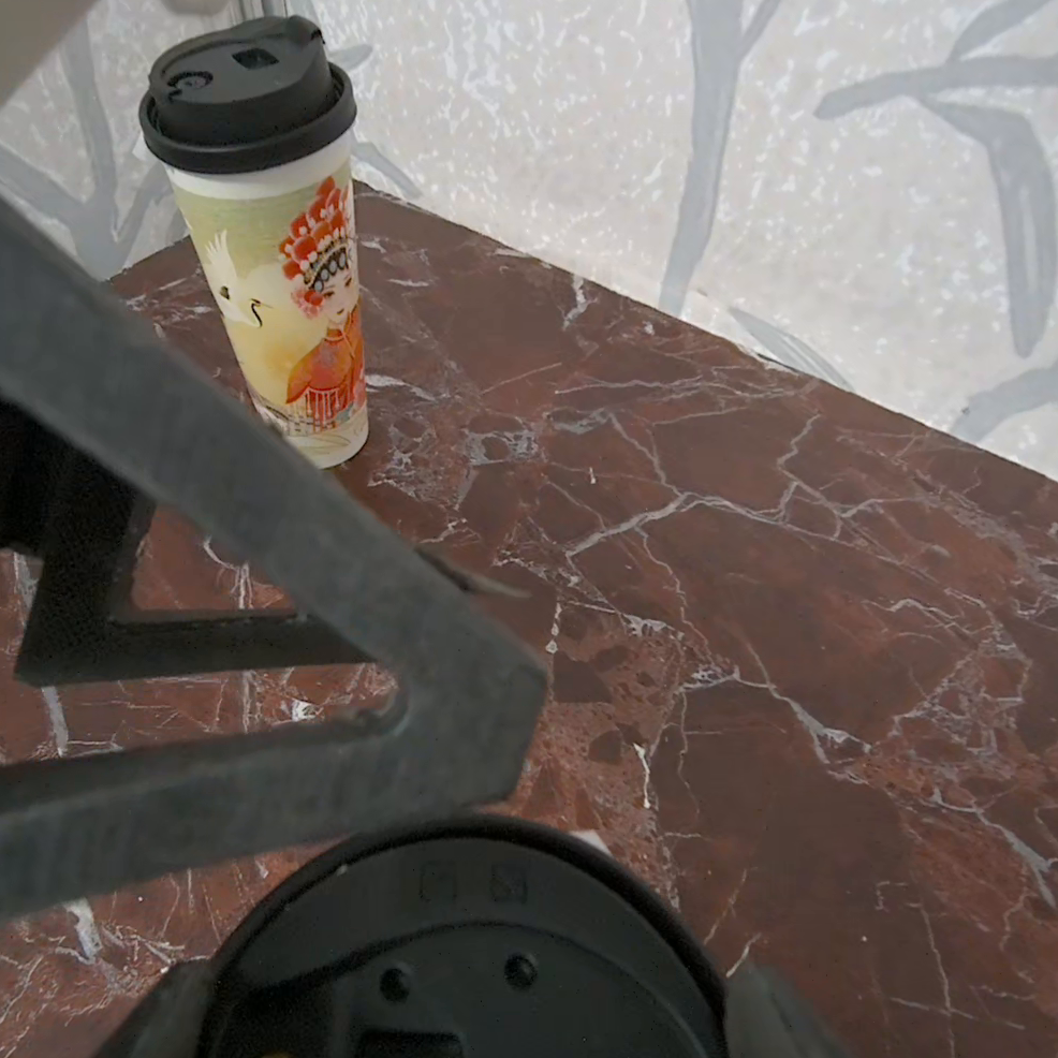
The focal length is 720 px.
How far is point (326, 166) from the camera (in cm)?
30.5
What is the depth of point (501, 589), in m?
0.369
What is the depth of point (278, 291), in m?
0.333
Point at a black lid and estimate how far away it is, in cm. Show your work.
Location: (247, 101)
Edges: (141, 130), (340, 68)
Size in pixels = sqrt((340 - 141)^2 + (130 - 68)^2) = 208 px
Physical size ≈ 8.5 cm
Distance from the camera = focal length * physical size / size in pixels = 720 * 8.5 / 208 = 29.4 cm
